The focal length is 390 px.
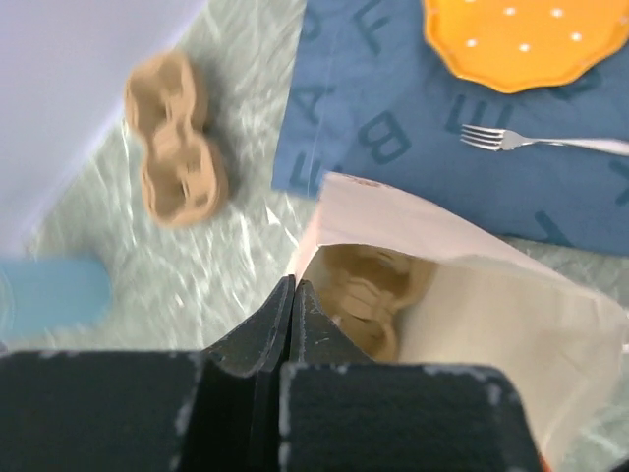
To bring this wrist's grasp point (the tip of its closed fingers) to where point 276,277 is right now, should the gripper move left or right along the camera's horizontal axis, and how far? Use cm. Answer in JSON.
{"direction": "left", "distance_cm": 3.9}

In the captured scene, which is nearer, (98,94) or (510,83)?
(510,83)

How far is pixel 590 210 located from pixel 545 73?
13.8 centimetres

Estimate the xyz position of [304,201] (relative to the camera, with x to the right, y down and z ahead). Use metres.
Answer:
(-0.011, -0.045, 0.465)

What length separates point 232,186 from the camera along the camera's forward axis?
1.639ft

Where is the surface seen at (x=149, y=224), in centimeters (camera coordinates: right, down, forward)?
(-23.2, -2.0, 54.5)

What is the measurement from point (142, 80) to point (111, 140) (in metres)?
0.136

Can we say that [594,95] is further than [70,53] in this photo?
No

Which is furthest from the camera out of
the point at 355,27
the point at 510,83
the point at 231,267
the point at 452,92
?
the point at 231,267

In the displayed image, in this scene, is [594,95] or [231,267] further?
[231,267]

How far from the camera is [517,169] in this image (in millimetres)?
379

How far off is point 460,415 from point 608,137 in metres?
0.433

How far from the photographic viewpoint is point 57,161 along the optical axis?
1.851 ft

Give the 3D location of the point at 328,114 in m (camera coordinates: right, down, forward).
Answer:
(0.018, -0.145, 0.449)

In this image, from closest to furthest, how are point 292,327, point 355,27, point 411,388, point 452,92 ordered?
1. point 411,388
2. point 292,327
3. point 452,92
4. point 355,27

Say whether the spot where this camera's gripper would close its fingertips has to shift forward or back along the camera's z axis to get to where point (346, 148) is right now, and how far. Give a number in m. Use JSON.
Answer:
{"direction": "forward", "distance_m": 0.289}

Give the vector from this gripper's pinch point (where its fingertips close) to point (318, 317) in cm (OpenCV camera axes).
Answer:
(0.7, 0.3, -4.9)

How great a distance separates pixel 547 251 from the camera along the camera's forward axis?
375 mm

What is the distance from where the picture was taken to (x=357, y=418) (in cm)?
3.0

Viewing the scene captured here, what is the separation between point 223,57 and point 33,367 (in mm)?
548

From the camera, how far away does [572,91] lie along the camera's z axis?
0.366 metres

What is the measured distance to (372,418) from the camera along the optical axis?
30mm

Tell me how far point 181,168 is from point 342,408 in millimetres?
505

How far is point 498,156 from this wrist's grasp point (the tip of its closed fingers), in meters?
0.322

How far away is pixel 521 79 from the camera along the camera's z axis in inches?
14.69

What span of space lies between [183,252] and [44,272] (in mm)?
173

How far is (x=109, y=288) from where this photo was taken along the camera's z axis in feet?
1.858
